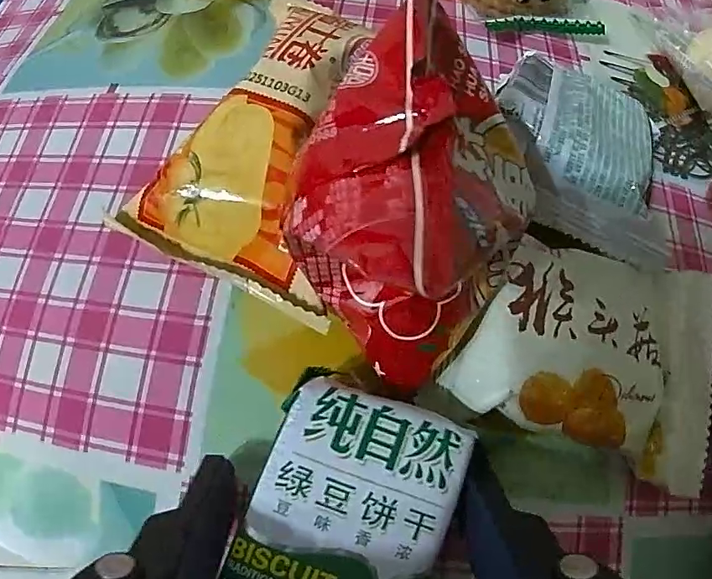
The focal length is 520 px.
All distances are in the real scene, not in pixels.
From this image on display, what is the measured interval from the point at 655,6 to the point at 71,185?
0.304 meters

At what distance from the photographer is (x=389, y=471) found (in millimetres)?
101

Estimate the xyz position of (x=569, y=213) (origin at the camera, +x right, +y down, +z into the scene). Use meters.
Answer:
(0.060, -0.022, 0.136)

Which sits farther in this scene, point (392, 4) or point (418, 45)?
point (392, 4)

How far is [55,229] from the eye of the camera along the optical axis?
147 millimetres

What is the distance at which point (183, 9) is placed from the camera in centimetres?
19.3

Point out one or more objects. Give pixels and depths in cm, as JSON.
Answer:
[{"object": "checked tablecloth", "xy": [50, 265], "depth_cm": 14.2}, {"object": "orange pack", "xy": [235, 181], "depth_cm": 12.2}, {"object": "red pack", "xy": [402, 198], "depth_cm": 8.6}, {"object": "cream pack", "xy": [587, 366], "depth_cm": 11.9}]

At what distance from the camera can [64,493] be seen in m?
0.115

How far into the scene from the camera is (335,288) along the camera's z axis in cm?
10.8

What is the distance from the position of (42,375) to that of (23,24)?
0.187 metres

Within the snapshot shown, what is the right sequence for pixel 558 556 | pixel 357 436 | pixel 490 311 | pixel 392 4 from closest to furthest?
1. pixel 558 556
2. pixel 357 436
3. pixel 490 311
4. pixel 392 4

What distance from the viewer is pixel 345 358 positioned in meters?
0.137

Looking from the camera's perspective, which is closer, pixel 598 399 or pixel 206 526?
pixel 206 526

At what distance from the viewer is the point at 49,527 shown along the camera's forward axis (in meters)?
0.111

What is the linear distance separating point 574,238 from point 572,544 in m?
0.085

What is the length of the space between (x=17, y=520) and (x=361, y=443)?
0.101 metres

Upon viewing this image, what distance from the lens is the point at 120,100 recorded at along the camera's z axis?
0.169 m

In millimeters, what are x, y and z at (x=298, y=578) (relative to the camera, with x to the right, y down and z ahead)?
(-11, 56, 89)
